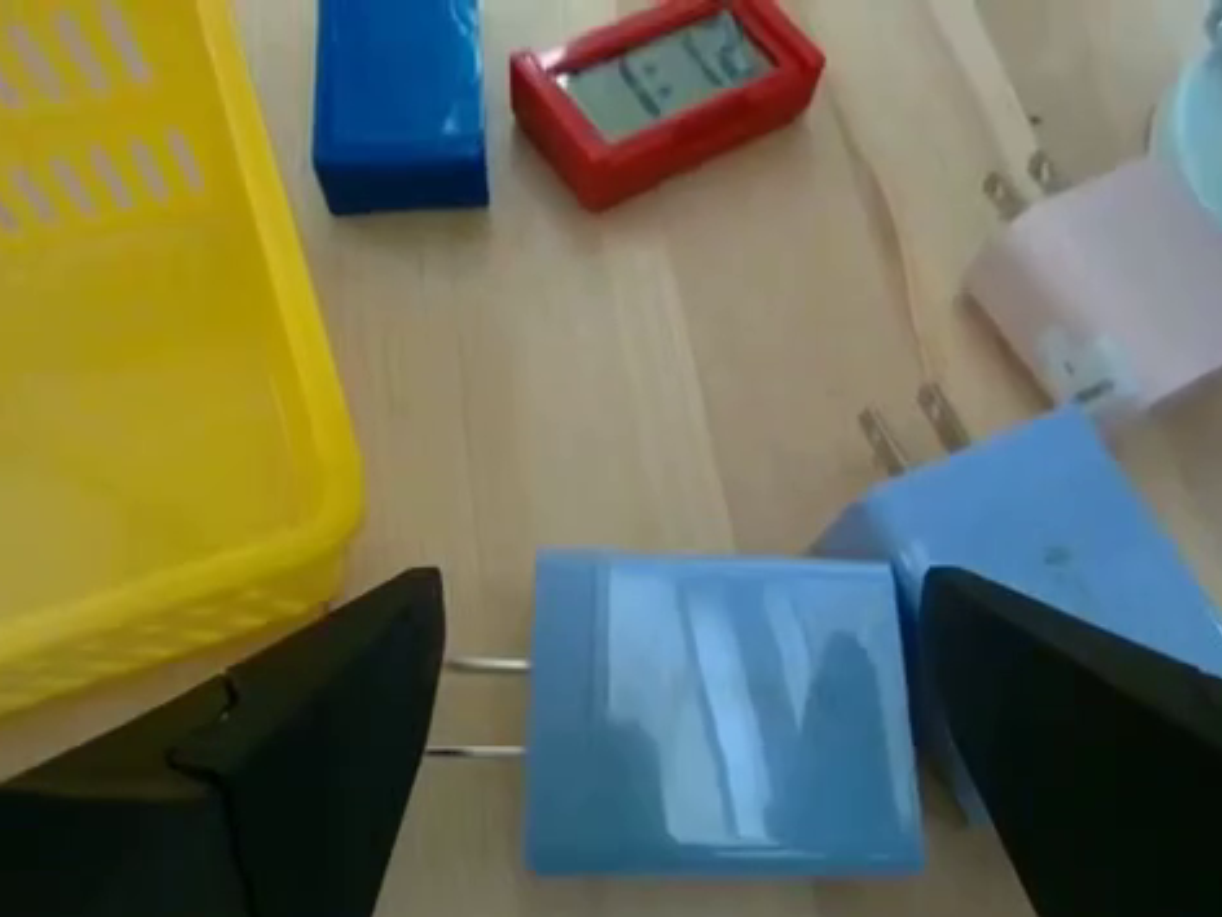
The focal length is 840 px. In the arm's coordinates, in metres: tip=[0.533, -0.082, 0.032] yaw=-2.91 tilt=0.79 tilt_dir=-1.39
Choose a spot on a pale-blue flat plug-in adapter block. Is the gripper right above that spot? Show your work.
Pale-blue flat plug-in adapter block: at (726, 705)
Going straight down, the gripper lands at: (683, 634)
Offset right in the picture ~ 0.006 m
Offset up in the picture ~ -0.010 m
Picture right, in the arm's axes = (cos(yaw), sin(yaw)) = (cos(-2.91), sin(-2.91)) = (-0.973, -0.230)
Picture up, in the arm's axes = (-sin(yaw), cos(yaw)) = (0.230, -0.973)
Move = offset right * picture right + offset up * picture up = 0.006 * (-0.973, -0.230) + (-0.010) * (0.230, -0.973) = (-0.008, 0.008) m
New position = tip + move = (0.533, -0.082) + (-0.008, 0.008) = (0.525, -0.074) m
Length of the move = sqrt((-0.008)**2 + 0.008**2) = 0.011 m
Lined up (within 0.02 m)? 0.011 < 0.02, so yes
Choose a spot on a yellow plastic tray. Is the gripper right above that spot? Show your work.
Yellow plastic tray: at (22, 338)
Going straight down, the gripper lands at: (683, 634)
Offset right in the picture ~ -0.126 m
Offset up in the picture ~ 0.062 m
Picture right, in the arm's axes = (cos(yaw), sin(yaw)) = (cos(-2.91), sin(-2.91)) = (-0.973, -0.230)
Picture up, in the arm's axes = (-sin(yaw), cos(yaw)) = (0.230, -0.973)
Move = offset right * picture right + offset up * picture up = -0.126 * (-0.973, -0.230) + 0.062 * (0.230, -0.973) = (0.137, -0.031) m
New position = tip + move = (0.533, -0.082) + (0.137, -0.031) = (0.670, -0.113) m
Length of the move = sqrt(0.137**2 + (-0.031)**2) = 0.140 m
Lined up (within 0.02 m)? 0.140 >= 0.02, so no
